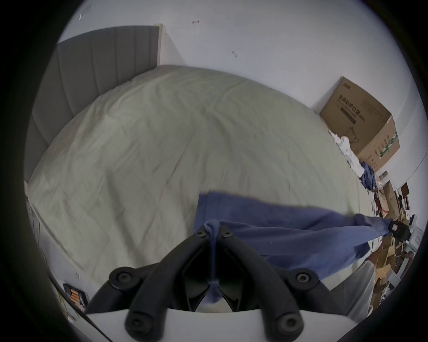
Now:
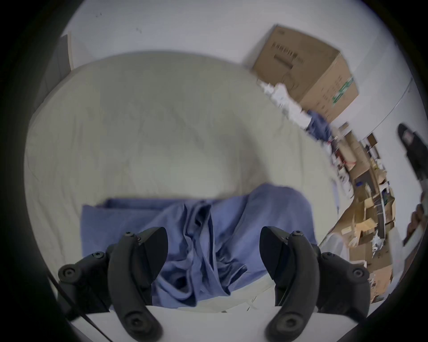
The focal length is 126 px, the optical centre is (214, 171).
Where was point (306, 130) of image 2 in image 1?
[360, 179]
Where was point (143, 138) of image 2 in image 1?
[295, 169]
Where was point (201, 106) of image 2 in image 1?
[313, 152]
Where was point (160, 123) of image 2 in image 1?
[300, 160]
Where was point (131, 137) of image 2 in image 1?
[287, 165]
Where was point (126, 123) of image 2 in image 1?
[279, 152]
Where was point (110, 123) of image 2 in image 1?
[266, 146]
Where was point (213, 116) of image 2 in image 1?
[321, 163]
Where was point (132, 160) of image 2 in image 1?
[294, 184]
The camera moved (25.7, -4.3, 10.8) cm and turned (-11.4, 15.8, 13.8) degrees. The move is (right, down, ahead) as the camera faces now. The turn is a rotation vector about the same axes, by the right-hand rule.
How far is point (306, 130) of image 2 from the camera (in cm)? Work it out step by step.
In image 1: (360, 179)
Lens distortion: too large to triangulate
Depth by eye: about 52.3 cm
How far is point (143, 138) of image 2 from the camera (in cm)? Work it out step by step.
In image 1: (295, 169)
Lens distortion: too large to triangulate
Depth by eye: about 22.1 cm
